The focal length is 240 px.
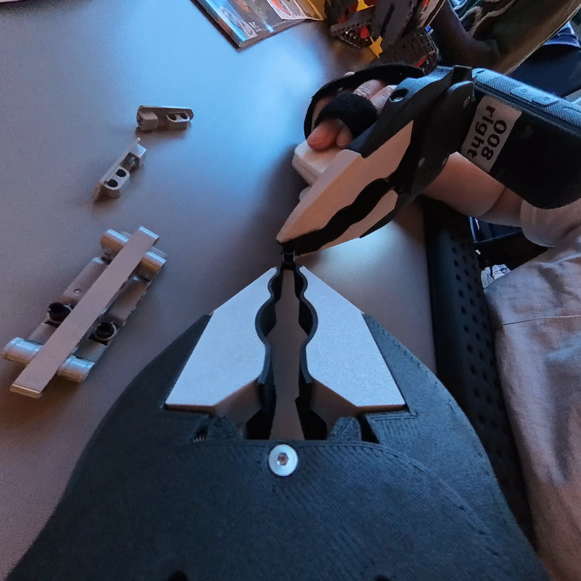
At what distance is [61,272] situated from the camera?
4.11 inches

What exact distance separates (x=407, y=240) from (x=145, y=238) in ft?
0.92

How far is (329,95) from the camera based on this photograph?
0.590 ft

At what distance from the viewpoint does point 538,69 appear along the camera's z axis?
37.57 inches

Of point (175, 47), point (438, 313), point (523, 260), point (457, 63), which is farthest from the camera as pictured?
point (523, 260)

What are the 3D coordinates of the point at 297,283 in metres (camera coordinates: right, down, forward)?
(0.004, -0.003, 0.125)

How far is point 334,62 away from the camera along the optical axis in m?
0.34

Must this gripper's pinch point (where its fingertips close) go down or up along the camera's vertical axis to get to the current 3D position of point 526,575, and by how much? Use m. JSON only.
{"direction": "down", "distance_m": 0.061}

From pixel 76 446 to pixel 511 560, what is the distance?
128 millimetres

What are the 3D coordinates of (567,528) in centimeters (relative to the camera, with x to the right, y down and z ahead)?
(21.8, 18.8, 19.2)

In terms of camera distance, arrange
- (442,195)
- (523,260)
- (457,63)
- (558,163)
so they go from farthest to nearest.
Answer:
(523,260) → (457,63) → (442,195) → (558,163)

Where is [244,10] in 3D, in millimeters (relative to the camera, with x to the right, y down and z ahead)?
(-46, -277, 241)

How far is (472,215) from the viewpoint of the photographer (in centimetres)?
35.4

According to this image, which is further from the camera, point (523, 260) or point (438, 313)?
point (523, 260)

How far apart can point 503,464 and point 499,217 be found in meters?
0.31

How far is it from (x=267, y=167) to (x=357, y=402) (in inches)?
7.36

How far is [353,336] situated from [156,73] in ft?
0.69

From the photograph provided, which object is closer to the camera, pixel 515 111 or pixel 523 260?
pixel 515 111

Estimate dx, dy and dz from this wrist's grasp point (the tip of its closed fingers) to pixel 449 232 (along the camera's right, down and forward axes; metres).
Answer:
(0.207, -0.061, 0.164)

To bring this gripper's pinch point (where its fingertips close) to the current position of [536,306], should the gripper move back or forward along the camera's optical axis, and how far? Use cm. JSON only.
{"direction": "forward", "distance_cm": 11.4}

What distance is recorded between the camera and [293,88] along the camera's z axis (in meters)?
0.26

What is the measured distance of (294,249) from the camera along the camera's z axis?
0.15 metres

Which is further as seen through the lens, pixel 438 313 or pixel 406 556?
pixel 438 313

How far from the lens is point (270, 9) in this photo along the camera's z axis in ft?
0.90

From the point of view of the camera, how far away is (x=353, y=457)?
51 millimetres

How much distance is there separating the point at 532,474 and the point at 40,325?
0.36 m

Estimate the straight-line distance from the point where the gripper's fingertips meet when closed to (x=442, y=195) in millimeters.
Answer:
287
